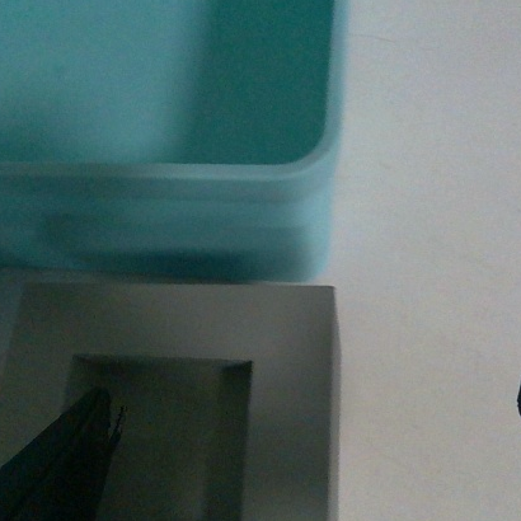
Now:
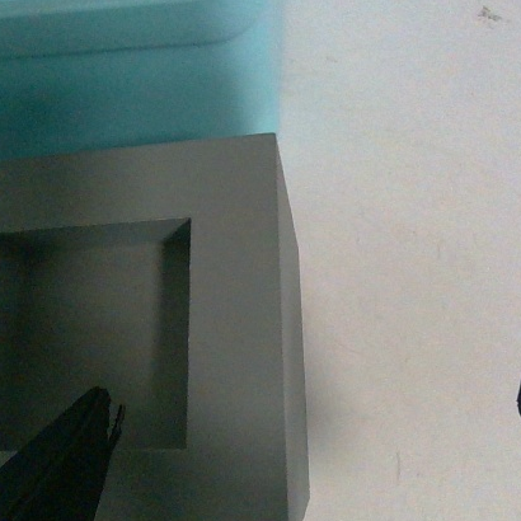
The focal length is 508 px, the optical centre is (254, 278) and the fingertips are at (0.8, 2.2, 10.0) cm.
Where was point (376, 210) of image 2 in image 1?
[418, 317]
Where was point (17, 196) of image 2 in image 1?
[100, 325]
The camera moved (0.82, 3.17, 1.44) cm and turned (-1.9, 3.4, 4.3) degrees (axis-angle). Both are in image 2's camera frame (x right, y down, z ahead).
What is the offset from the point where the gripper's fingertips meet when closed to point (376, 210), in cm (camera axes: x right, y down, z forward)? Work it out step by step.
Same point in image 1: (418, 317)
Lens distortion: small
With the camera's turn undone = (418, 317) rotated by (1.9, -3.4, -4.3) degrees = (387, 289)
Parallax in y = 289 − 210 = 79 px
Pixels from centre = 289 − 278 = 11 px
Depth = (focal length × move down − pixels from centre × move ahead) / parallax = (508 × 3.17 − 11 × 1.44) / 79 = (1610.36 − 15.84) / 79 = 1594.52 / 79 = 20.2 cm
Right of the camera = (x − centre x) × depth / focal length = (376 − 254) × 20.2 / 508 = 4.9 cm
Down from the camera = (y − centre y) × depth / focal length = (210 − 278) × 20.2 / 508 = -2.7 cm
Offset = (right, down, depth) − fingertips = (4.9, -2.7, 20.2) − (0.8, 2.2, 10.0) = (4.1, -4.9, 10.2) cm
If I closed now, would that point be between the fingertips? no
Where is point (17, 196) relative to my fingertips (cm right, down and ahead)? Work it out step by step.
Same point in image 1: (100, 325)
Lens distortion: small
With the camera's turn undone = (100, 325) rotated by (1.9, -3.4, -4.3) degrees = (70, 322)
Parallax in y = 322 − 196 = 126 px
Pixels from centre = 322 − 278 = 44 px
Depth = (focal length × move down − pixels from centre × move ahead) / parallax = (508 × 3.17 − 44 × 1.44) / 126 = (1610.36 − 63.36) / 126 = 1547 / 126 = 12.3 cm
Right of the camera = (x − centre x) × depth / focal length = (17 − 254) × 12.3 / 508 = -5.7 cm
Down from the camera = (y − centre y) × depth / focal length = (196 − 278) × 12.3 / 508 = -2.0 cm
Offset = (right, down, depth) − fingertips = (-5.7, -2.0, 12.3) − (0.8, 2.2, 10.0) = (-6.5, -4.2, 2.3) cm
If I closed now, would that point be between the fingertips? no
